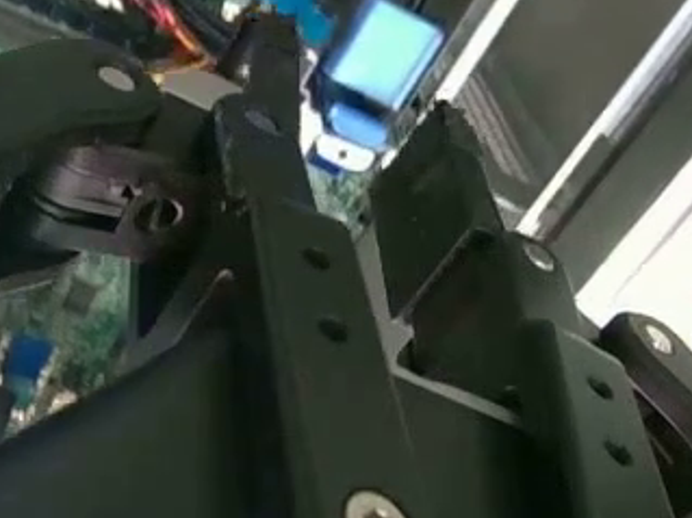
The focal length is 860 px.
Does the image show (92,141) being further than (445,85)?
No

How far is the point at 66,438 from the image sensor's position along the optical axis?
67 mm

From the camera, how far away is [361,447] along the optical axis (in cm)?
7.1

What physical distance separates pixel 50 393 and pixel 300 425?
16.44 inches

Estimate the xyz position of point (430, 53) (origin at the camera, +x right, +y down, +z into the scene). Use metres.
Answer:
(0.023, -0.056, 0.233)

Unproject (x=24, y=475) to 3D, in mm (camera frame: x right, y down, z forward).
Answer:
(-23, 16, 63)

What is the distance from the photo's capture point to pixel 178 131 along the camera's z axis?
111 mm

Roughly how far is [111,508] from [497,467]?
3.9 centimetres

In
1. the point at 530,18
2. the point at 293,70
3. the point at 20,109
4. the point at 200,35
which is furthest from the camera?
the point at 530,18

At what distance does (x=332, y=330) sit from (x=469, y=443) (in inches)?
0.71

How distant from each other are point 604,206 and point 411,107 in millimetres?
61

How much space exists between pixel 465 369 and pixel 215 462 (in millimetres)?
49

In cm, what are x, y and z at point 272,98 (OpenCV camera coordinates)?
(-1.1, -2.3, 12.1)

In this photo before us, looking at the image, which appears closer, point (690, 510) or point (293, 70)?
point (690, 510)

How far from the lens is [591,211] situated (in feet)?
0.815

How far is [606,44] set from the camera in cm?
28.7

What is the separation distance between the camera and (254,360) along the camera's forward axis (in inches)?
3.09

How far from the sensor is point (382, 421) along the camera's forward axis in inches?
2.95

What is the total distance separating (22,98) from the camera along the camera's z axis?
3.63 inches

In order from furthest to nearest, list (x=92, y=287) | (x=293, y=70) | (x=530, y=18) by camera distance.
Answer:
(x=92, y=287) > (x=530, y=18) > (x=293, y=70)

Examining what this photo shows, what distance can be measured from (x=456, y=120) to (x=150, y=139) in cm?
6.2

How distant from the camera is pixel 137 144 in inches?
4.20
